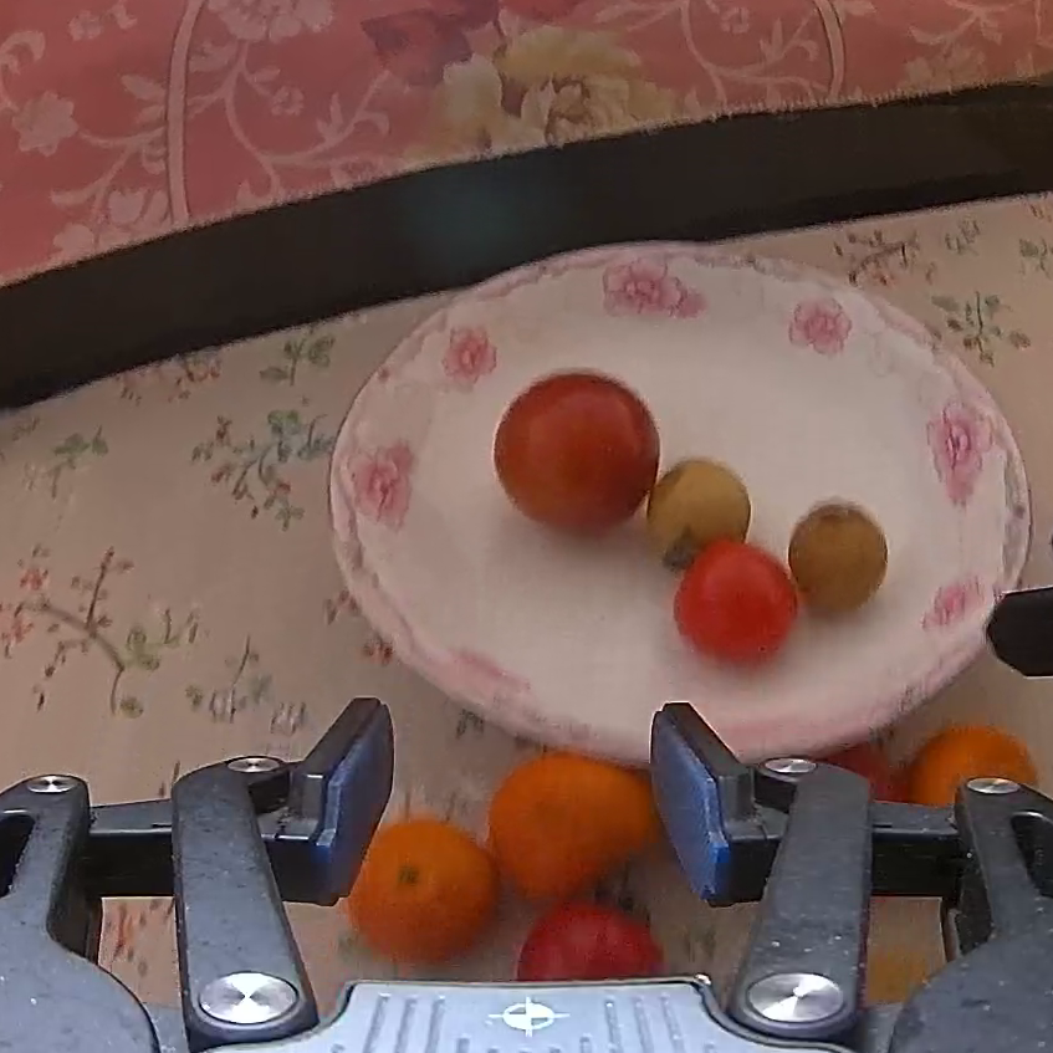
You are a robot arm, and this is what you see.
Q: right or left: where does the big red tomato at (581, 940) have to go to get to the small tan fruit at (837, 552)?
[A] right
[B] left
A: A
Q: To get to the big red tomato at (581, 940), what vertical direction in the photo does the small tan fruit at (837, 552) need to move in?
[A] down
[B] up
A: A
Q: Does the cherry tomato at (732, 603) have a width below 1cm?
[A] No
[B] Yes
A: A
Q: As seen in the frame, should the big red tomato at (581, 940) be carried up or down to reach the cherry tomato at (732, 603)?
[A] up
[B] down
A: A
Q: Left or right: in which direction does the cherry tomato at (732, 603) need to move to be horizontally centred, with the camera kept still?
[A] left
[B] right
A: A
